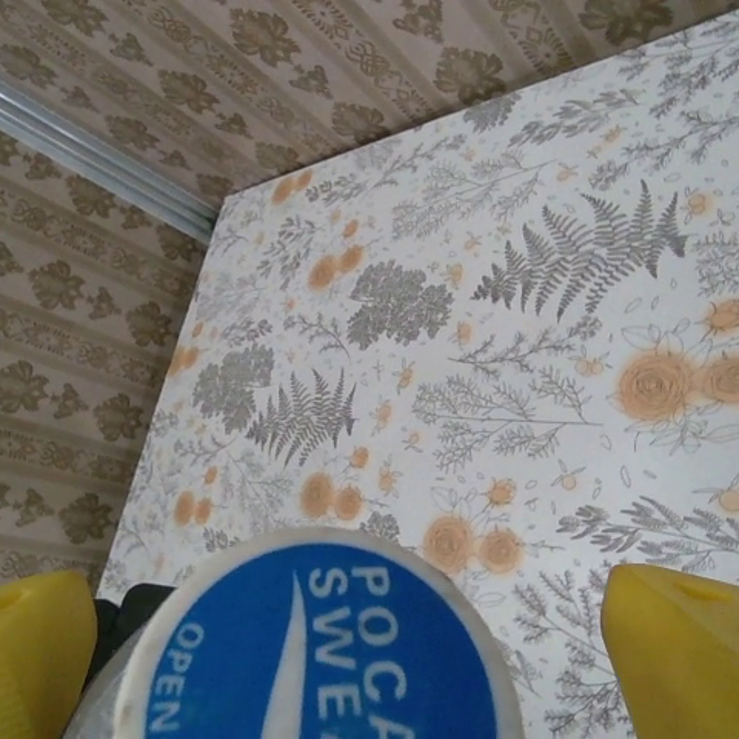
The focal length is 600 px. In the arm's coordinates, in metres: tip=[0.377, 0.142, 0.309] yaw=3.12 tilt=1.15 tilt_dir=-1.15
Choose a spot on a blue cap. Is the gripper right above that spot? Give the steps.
Blue cap: at (324, 655)
Where the gripper would land: (349, 598)
Error right in the picture ≈ 0.012 m (measured in the arm's xy plane; from this camera angle, the point appears left of the landing spot)
Error up in the picture ≈ -0.010 m
Picture right, in the arm's axes = (cos(yaw), sin(yaw)) = (cos(3.12), sin(3.12)) = (-1.000, 0.022)
Picture up, in the arm's axes = (-sin(yaw), cos(yaw)) = (-0.022, -1.000)
Move = error right × picture right + error up × picture up = 0.012 × (-1.000, 0.022) + (-0.010) × (-0.022, -1.000) = (-0.012, 0.010) m
Goal = tip + move = (0.377, 0.142) + (-0.012, 0.010) = (0.365, 0.152) m
Length of the move = √((-0.012)² + 0.010²) = 0.016 m
Lined up (within 0.02 m)? 0.016 < 0.02, so yes
